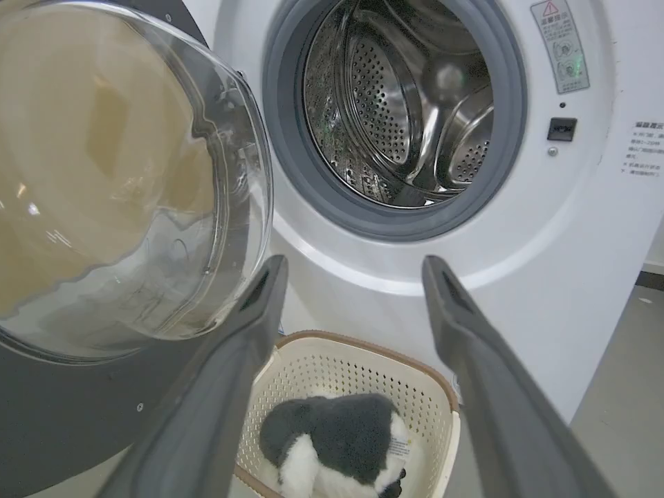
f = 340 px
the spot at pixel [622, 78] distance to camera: 0.253 m
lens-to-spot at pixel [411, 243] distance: 0.468 m
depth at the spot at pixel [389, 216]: 0.490 m
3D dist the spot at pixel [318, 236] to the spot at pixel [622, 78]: 0.411 m
